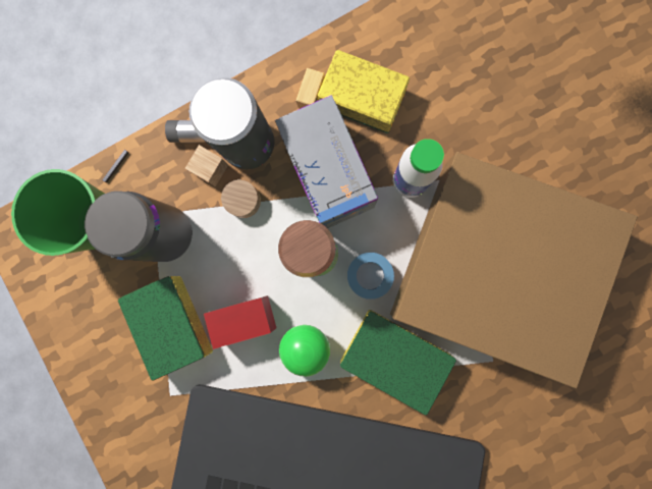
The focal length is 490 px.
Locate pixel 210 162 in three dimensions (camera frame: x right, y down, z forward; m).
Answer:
(-0.132, -0.094, 0.557)

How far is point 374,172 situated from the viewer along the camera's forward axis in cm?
57.9

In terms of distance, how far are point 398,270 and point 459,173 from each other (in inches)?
5.22

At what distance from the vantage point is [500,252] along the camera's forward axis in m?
0.505

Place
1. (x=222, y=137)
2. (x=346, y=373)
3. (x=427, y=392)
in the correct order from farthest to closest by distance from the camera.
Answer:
(x=346, y=373) > (x=427, y=392) > (x=222, y=137)

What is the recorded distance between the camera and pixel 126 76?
1.331m

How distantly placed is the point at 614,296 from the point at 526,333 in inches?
5.60

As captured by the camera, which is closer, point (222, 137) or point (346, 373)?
point (222, 137)

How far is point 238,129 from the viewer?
0.464 meters

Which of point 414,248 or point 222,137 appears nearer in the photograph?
point 222,137

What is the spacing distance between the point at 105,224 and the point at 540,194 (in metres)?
0.436

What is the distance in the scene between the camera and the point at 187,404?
1.845 ft

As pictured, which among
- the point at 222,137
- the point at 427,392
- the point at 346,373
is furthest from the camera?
the point at 346,373

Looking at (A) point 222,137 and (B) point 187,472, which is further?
(B) point 187,472

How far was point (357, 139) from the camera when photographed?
582 mm

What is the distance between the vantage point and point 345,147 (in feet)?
1.647

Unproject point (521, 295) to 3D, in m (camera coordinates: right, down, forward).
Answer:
(0.201, 0.053, 0.501)

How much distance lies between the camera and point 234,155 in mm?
511

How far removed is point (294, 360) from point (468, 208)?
0.796 ft

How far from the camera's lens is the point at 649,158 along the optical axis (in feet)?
1.852

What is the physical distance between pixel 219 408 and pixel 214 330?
9.8 cm

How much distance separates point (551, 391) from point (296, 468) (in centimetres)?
30.3

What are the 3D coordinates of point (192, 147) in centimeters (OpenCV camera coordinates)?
(-16.3, -11.8, 59.1)
